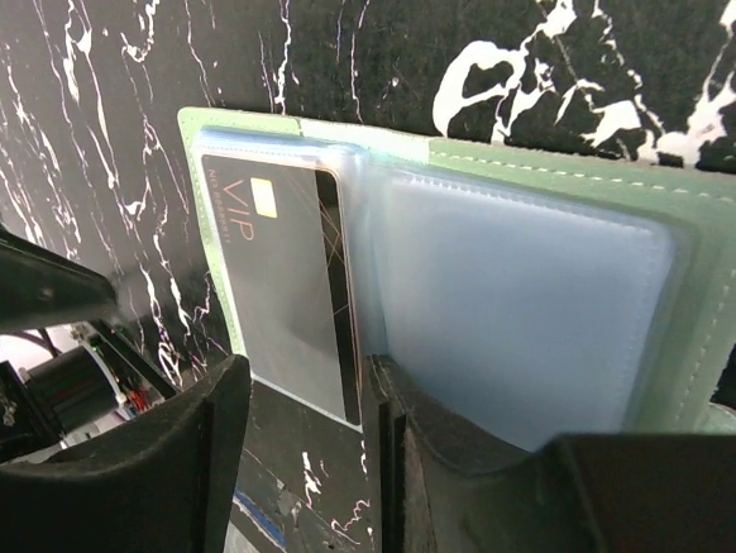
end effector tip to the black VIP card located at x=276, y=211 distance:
4.5 centimeters
